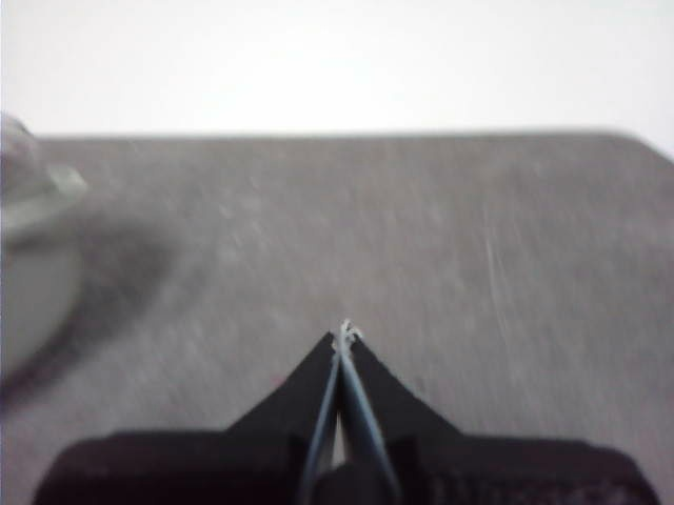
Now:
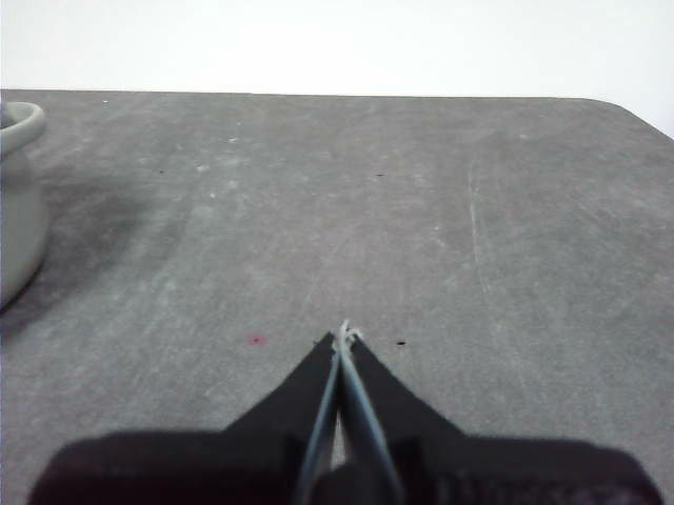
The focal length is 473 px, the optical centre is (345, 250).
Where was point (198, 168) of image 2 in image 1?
[223, 212]
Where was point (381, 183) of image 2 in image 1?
[398, 221]
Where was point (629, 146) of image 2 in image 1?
[646, 177]
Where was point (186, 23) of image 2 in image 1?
[210, 73]
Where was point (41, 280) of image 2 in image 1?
[75, 327]
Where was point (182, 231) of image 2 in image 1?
[208, 275]
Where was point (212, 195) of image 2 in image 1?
[236, 239]
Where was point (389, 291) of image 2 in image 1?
[407, 332]
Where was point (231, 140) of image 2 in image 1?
[254, 183]
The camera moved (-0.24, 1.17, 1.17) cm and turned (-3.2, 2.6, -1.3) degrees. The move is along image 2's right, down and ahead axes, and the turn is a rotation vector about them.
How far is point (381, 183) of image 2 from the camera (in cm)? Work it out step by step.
In image 1: (398, 221)
Lens distortion: small
With the camera's turn undone = (398, 221) rotated by (3.2, -2.6, 1.3) degrees = (378, 196)
Parallax in y = 196 − 183 = 13 px
Pixels from centre = 196 − 250 = -54 px
Depth = (focal length × move down − pixels from centre × move ahead) ÷ parallax = (473 × 1.17 − (-54) × 1.17) ÷ 13 = (553.41 − (-63.18)) ÷ 13 = 616.59 ÷ 13 = 47.4 cm
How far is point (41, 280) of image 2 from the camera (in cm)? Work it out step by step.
In image 1: (75, 327)
Lens distortion: small
With the camera's turn undone = (75, 327) rotated by (3.2, -2.6, 1.3) degrees = (46, 295)
Parallax in y = 295 − 280 = 15 px
Pixels from centre = 295 − 250 = 45 px
Depth = (focal length × move down − pixels from centre × move ahead) ÷ parallax = (473 × 1.17 − 45 × 1.17) ÷ 15 = (553.41 − 52.65) ÷ 15 = 500.76 ÷ 15 = 33.4 cm
